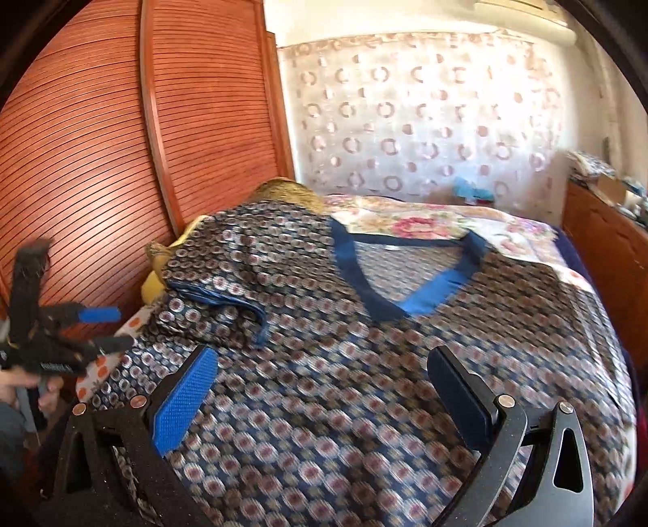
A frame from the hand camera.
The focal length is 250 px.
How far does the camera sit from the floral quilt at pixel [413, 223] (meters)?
I'd estimate 1.104 m.
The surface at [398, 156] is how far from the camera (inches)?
Around 71.3 in.
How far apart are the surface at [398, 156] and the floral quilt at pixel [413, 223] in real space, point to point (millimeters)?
Close to 1030 mm.
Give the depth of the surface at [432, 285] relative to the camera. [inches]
Maybe 12.0 in.
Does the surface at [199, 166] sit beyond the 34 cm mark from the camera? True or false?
true
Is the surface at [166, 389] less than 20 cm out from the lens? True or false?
true
